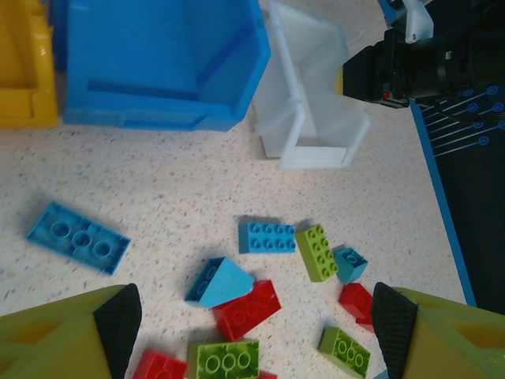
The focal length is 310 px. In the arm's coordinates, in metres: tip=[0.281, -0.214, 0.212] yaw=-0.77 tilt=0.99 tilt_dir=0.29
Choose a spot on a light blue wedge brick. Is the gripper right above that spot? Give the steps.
Light blue wedge brick: pixel (223, 283)
Going straight down, the gripper lands at: (108, 298)
Error right in the picture ~ 0.086 m
Error up in the picture ~ 0.014 m
Picture right, in the arm's axes = (cos(yaw), sin(yaw)) = (cos(-0.77), sin(-0.77)) = (0.718, -0.696)
Picture up, in the arm's axes = (-sin(yaw), cos(yaw)) = (0.696, 0.718)
Move = error right * picture right + error up * picture up = 0.086 * (0.718, -0.696) + 0.014 * (0.696, 0.718) = (0.071, -0.050) m
Target = tip + move = (0.281, -0.214) + (0.071, -0.050) = (0.352, -0.264) m
Distance to move = sqrt(0.071**2 + (-0.050)**2) = 0.087 m
Lined up (within 0.02 m)? 0.087 >= 0.02, so no
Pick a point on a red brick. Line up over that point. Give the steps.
Red brick: pixel (248, 309)
Going straight down, the gripper lands at: (108, 298)
Error right in the picture ~ 0.122 m
Error up in the picture ~ -0.008 m
Picture right, in the arm's axes = (cos(yaw), sin(yaw)) = (cos(-0.77), sin(-0.77)) = (0.718, -0.696)
Picture up, in the arm's axes = (-sin(yaw), cos(yaw)) = (0.696, 0.718)
Move = error right * picture right + error up * picture up = 0.122 * (0.718, -0.696) + (-0.008) * (0.696, 0.718) = (0.082, -0.091) m
Target = tip + move = (0.281, -0.214) + (0.082, -0.091) = (0.363, -0.305) m
Distance to move = sqrt(0.082**2 + (-0.091)**2) = 0.122 m
Already lined up (within 0.02 m)? 0.122 >= 0.02, so no
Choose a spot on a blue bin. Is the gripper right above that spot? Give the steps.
Blue bin: pixel (158, 63)
Going straight down, the gripper lands at: (108, 298)
Error right in the picture ~ 0.009 m
Error up in the picture ~ 0.233 m
Picture right, in the arm's axes = (cos(yaw), sin(yaw)) = (cos(-0.77), sin(-0.77)) = (0.718, -0.696)
Picture up, in the arm's axes = (-sin(yaw), cos(yaw)) = (0.696, 0.718)
Move = error right * picture right + error up * picture up = 0.009 * (0.718, -0.696) + 0.233 * (0.696, 0.718) = (0.169, 0.161) m
Target = tip + move = (0.281, -0.214) + (0.169, 0.161) = (0.450, -0.053) m
Distance to move = sqrt(0.169**2 + 0.161**2) = 0.233 m
Lined up (within 0.02 m)? 0.233 >= 0.02, so no
